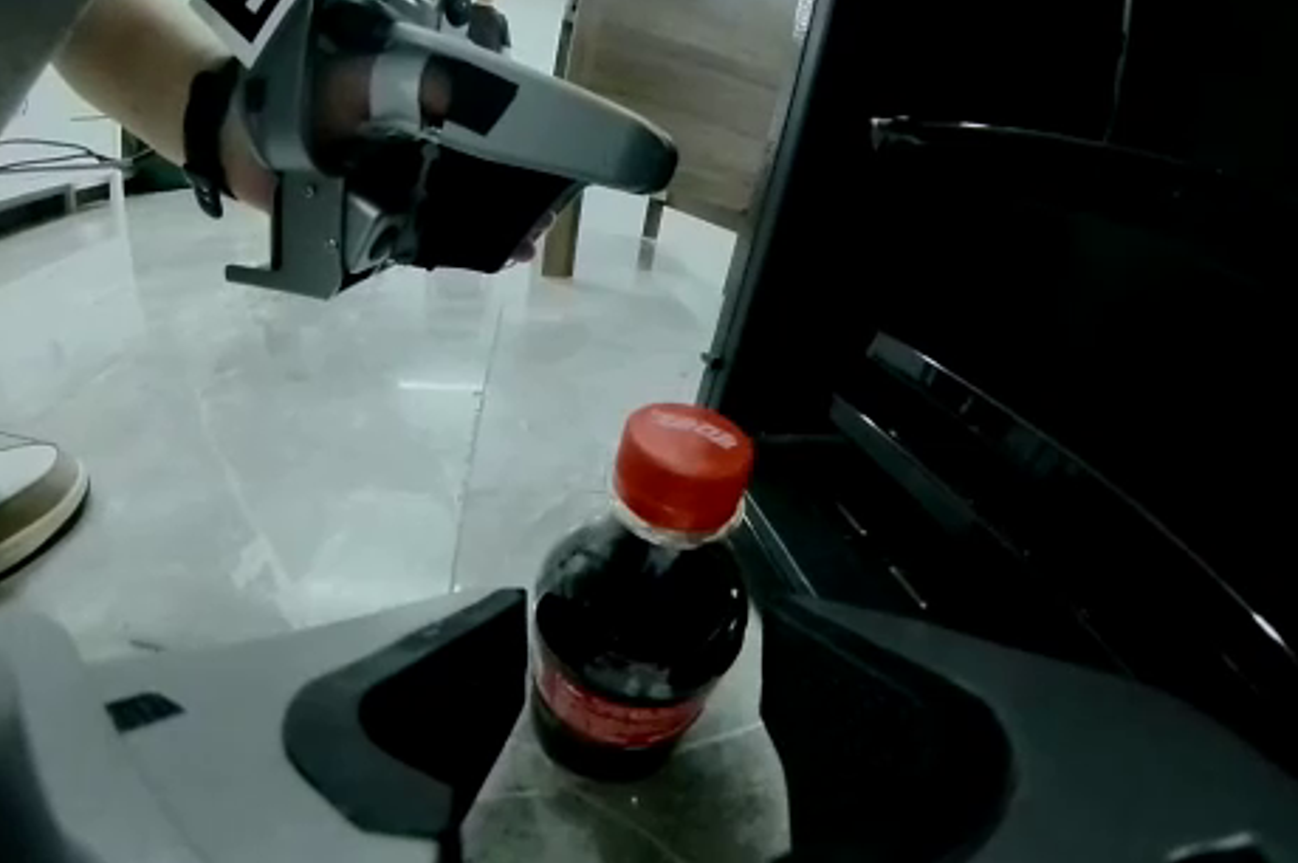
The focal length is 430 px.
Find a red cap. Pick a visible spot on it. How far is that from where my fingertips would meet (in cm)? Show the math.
Where the fingertips would meet: at (617, 585), depth: about 10.7 cm
Red cap: at (681, 469), depth: about 9.0 cm
Forward = object depth - fingertip depth = 9.0 - 10.7 = -1.7 cm
Right of the fingertips: about 1.5 cm
Down from the fingertips: about -3.5 cm
Straight-line distance = sqrt(forward^2 + right^2 + down^2) = sqrt((-1.7)^2 + 1.5^2 + (-3.5)^2) = 4.2 cm
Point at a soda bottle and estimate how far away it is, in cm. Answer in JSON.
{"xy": [630, 666], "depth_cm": 8.8}
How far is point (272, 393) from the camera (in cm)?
32.6
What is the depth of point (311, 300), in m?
0.52
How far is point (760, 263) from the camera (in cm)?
23.4
